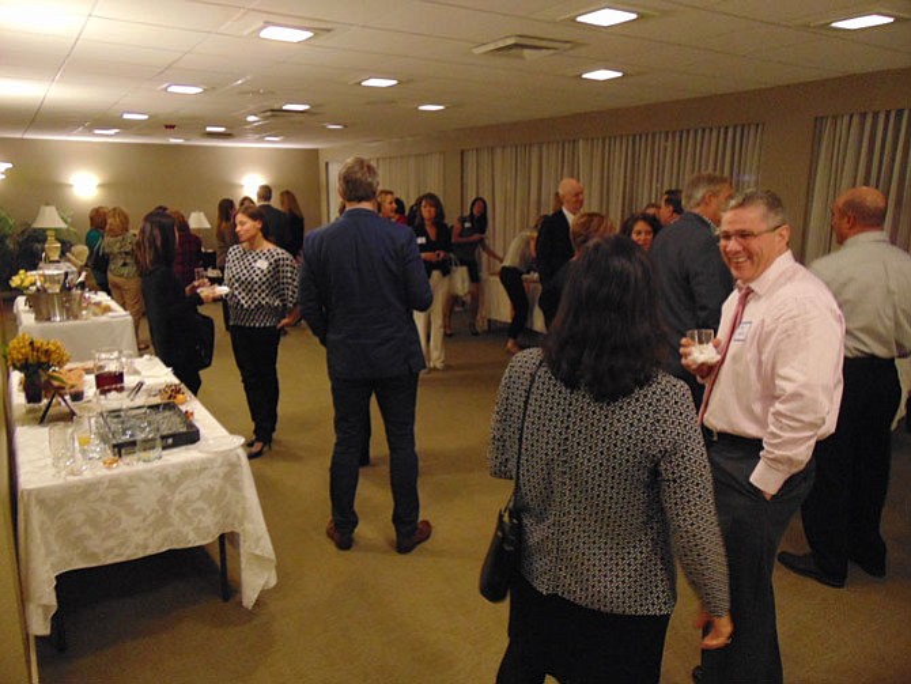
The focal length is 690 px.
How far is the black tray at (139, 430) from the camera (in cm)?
253.1
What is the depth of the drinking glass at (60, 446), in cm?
233.2
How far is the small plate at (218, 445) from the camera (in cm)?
248.4
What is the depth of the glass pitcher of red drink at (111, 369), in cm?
303.1
